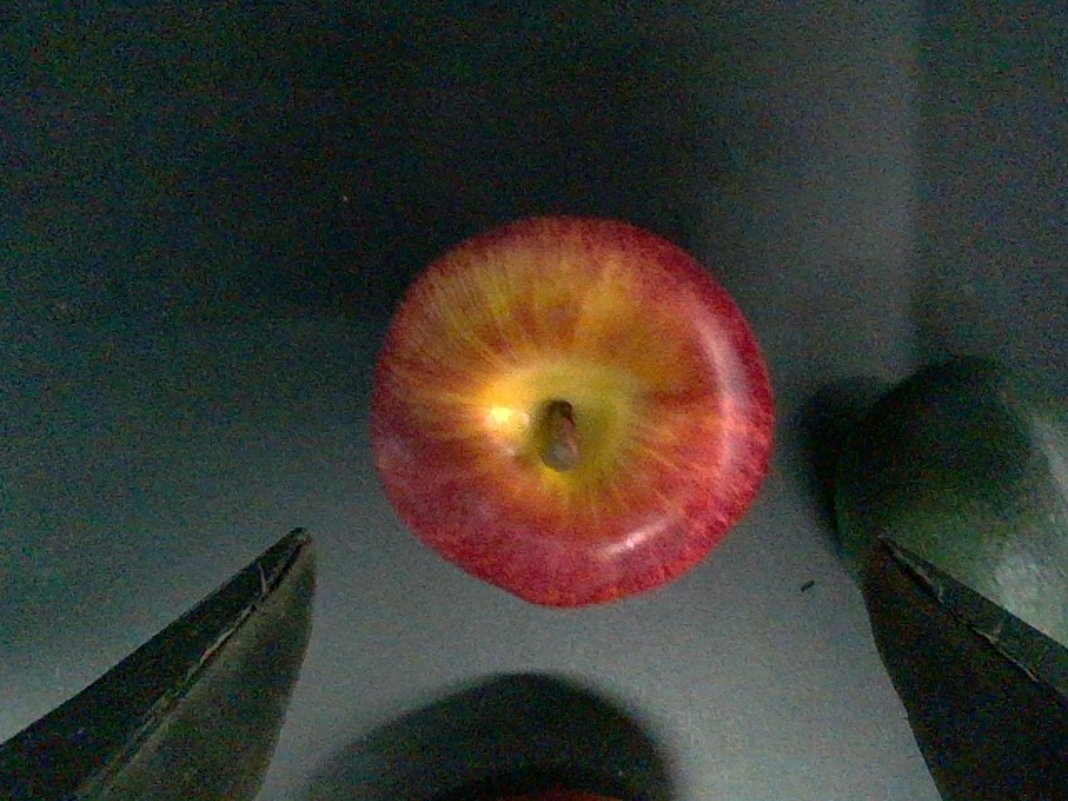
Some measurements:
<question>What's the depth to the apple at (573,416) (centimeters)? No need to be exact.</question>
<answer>~11 cm</answer>
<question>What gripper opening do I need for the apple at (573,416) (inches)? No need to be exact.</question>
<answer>~3 in</answer>
